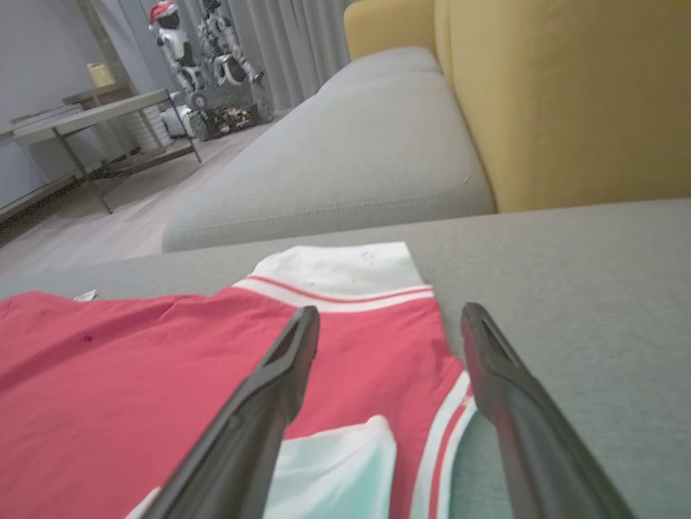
Operator: How far away does the surface at (x=324, y=40) sit from the point where this was shot? Answer in cm. Don't use digits.
Robot: Three hundred thirty-five centimetres
Operator: how far away is the surface at (x=110, y=124) from the camera in this shot
Answer in cm. Don't use digits.
Robot: Two hundred ninety-nine centimetres
Operator: If I drew a straight line from the surface at (x=110, y=124) to the surface at (x=294, y=145), how long would it be? Answer in cm. Don't use digits.
Robot: Two hundred ninety-three centimetres
Operator: please estimate depth for the surface at (x=630, y=350)
Answer in cm. Don't use digits.
Robot: Seventeen centimetres
Operator: Is the surface at (x=255, y=336) in front of the surface at (x=515, y=54), as seen from the camera? (Y/N)
Robot: Y
Operator: In three-dimensional space, how far apart are the surface at (x=630, y=350) and the surface at (x=515, y=54)? Answer in cm. Don't use digits.
Robot: Thirty-five centimetres
